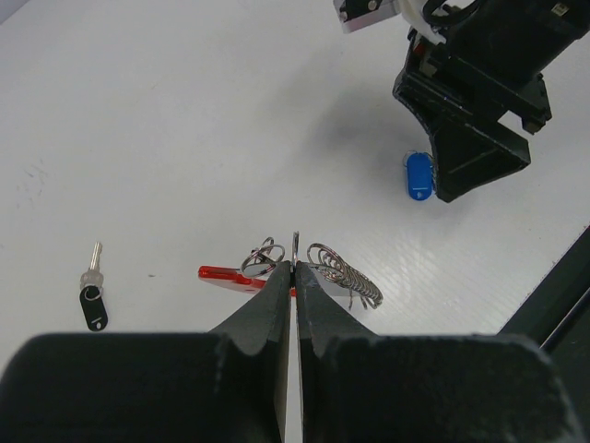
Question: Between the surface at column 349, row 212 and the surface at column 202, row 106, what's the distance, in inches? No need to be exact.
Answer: 8 in.

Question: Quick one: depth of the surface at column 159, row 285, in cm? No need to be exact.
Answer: 36 cm.

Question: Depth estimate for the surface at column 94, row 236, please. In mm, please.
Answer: 385 mm.

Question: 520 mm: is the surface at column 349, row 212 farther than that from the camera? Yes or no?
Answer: No.

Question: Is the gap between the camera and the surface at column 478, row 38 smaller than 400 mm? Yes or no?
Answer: Yes.

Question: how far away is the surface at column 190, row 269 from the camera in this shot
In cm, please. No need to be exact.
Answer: 36 cm.

